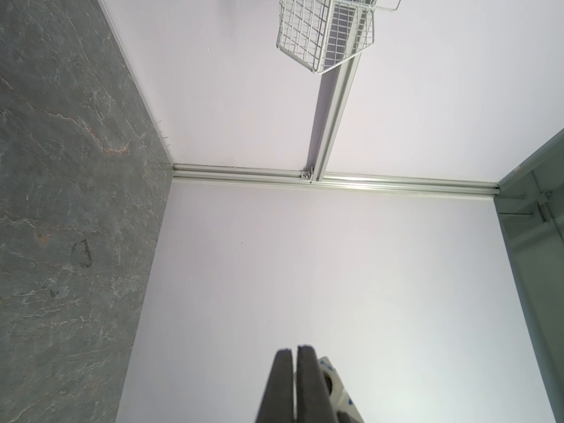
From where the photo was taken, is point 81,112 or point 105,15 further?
point 105,15

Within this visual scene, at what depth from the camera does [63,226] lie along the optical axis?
34.8 cm

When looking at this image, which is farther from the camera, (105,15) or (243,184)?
(243,184)

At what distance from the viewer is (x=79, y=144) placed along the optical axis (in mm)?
369

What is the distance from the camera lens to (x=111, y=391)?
0.479 m

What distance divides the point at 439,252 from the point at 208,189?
65.7cm

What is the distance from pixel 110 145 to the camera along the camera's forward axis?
1.445 feet

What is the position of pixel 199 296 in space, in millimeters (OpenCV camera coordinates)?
(-192, 184, 652)

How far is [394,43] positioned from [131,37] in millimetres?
447

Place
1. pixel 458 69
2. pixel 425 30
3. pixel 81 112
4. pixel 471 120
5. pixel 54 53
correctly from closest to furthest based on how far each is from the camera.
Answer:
pixel 54 53 → pixel 81 112 → pixel 425 30 → pixel 458 69 → pixel 471 120

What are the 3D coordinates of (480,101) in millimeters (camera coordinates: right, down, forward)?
(416, -216, 565)

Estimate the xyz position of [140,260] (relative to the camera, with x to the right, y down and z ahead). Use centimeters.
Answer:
(-28.2, 9.1, 56.3)

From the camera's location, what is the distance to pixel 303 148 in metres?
0.722

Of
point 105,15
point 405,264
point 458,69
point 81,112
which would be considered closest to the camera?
point 81,112

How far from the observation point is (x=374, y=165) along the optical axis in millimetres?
762

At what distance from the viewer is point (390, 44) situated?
46.6cm

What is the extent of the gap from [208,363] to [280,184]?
0.453 metres

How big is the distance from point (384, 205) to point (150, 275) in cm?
64.2

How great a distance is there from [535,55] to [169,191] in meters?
0.834

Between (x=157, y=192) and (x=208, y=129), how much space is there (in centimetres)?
18.1

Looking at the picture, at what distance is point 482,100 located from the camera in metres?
0.562

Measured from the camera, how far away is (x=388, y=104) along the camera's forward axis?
0.578 m

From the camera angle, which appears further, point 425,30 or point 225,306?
point 225,306
